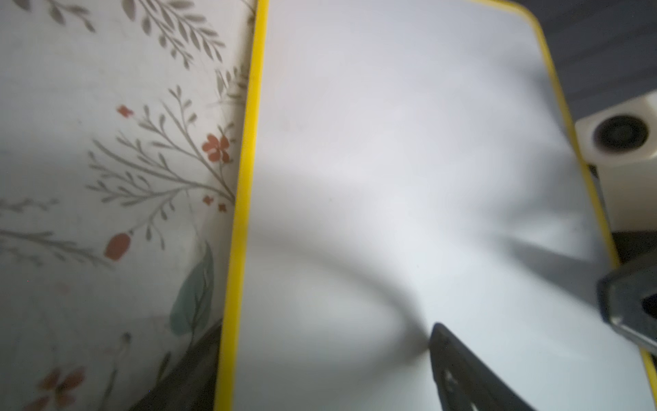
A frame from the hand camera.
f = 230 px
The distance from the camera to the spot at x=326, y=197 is 0.097 meters.
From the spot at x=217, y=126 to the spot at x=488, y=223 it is 0.132 meters.
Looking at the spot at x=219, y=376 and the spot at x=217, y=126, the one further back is the spot at x=217, y=126.
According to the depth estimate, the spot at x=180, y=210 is 0.091 meters from the camera.
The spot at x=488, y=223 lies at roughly 0.107 meters from the camera.
